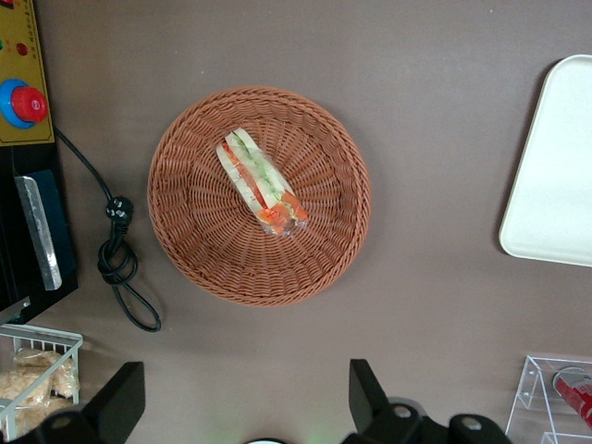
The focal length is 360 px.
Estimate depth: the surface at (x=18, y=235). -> about 0.434 metres
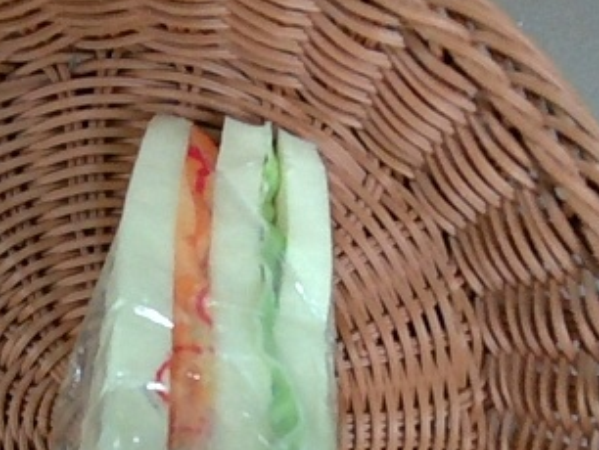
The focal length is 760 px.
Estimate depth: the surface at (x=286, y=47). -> about 0.204 metres
